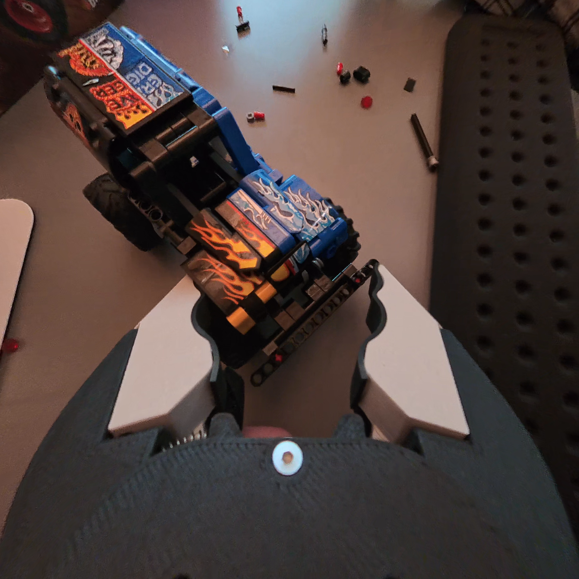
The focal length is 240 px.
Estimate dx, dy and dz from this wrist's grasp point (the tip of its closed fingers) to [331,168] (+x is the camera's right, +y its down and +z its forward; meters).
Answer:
(0.038, -0.094, 0.069)

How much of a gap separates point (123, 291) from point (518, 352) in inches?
11.21

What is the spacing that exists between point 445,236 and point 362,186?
80 mm

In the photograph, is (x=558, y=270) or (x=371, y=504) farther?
(x=558, y=270)

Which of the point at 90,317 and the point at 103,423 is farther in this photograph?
the point at 90,317

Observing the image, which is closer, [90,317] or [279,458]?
[279,458]

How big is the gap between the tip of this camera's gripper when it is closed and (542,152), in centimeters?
22.0

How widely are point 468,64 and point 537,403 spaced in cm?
28.3

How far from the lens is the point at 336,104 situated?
0.240 m

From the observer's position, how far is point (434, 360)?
0.075 meters

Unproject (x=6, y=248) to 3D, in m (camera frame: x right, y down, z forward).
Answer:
(-0.246, -0.035, 0.212)

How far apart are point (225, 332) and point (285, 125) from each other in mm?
215

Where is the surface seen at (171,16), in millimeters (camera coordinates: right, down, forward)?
(-141, -328, 292)

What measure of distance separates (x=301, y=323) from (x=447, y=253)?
5.09 inches

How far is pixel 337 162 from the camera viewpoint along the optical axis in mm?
222

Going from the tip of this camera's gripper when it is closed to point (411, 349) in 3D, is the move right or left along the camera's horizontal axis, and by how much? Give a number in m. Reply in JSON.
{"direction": "right", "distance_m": 0.039}

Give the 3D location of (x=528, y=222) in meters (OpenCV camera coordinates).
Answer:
(0.171, -0.048, 0.174)

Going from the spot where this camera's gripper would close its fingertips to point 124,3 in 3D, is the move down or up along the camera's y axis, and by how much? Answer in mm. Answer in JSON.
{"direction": "up", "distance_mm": 342}

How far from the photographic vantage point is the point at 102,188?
156mm

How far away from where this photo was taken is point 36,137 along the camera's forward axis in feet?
0.821

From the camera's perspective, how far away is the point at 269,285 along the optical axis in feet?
0.353

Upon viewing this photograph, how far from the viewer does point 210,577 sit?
36 millimetres

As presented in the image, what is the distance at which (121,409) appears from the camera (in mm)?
62

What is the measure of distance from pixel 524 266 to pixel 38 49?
19.79 inches

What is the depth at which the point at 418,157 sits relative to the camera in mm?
218

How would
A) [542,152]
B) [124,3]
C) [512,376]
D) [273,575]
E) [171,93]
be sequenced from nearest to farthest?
[273,575]
[171,93]
[512,376]
[542,152]
[124,3]

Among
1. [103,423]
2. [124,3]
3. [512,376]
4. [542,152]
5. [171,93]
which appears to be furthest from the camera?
[124,3]
